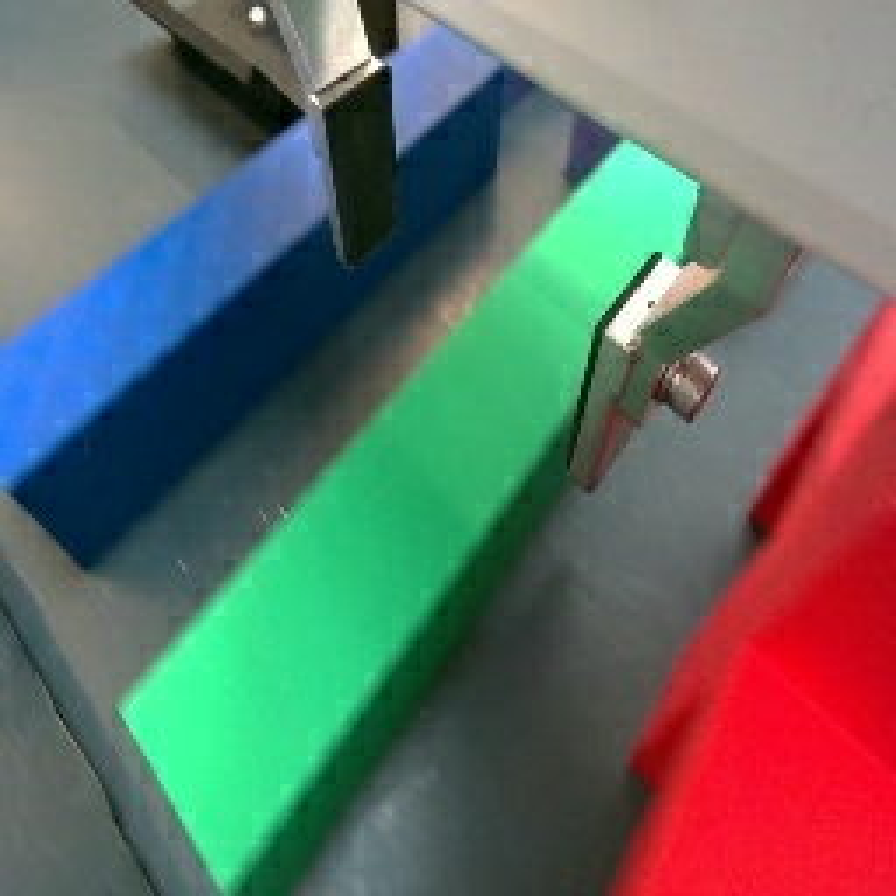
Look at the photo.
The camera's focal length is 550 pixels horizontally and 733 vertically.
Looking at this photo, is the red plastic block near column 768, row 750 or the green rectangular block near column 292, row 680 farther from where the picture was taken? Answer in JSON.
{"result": "green rectangular block"}

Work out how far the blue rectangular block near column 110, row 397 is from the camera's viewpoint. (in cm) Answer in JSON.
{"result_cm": 14.6}

